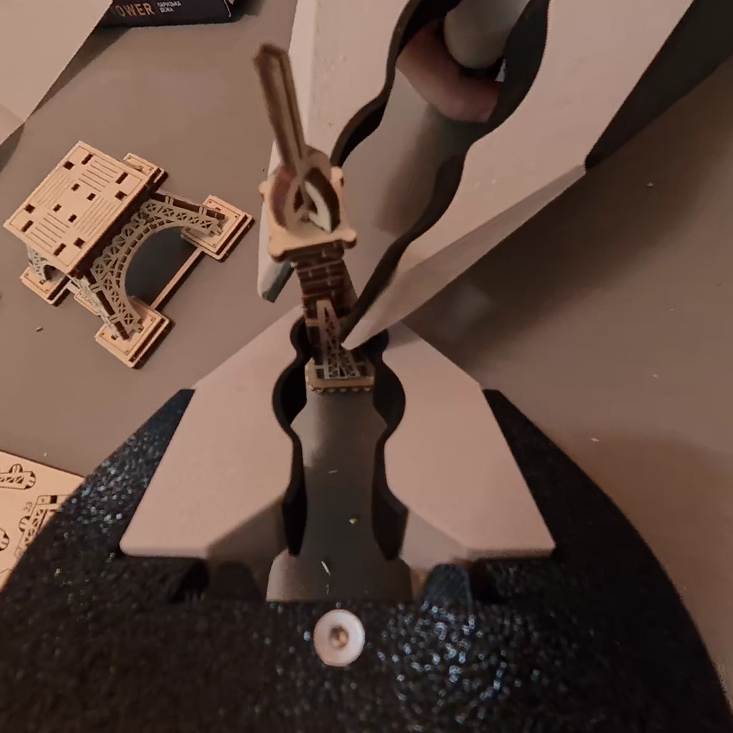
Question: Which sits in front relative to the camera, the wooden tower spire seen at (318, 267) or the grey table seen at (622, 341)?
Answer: the wooden tower spire

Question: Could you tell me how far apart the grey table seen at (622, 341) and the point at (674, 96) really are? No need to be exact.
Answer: 81 millimetres

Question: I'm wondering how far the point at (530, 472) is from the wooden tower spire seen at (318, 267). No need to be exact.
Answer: 57 millimetres

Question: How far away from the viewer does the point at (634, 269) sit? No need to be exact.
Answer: 155 millimetres

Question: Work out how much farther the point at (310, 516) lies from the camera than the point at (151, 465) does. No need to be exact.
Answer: 70 millimetres

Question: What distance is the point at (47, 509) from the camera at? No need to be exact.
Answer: 154 millimetres

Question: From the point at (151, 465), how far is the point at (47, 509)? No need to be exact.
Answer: 121 millimetres

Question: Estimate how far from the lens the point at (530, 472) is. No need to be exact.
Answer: 79 millimetres

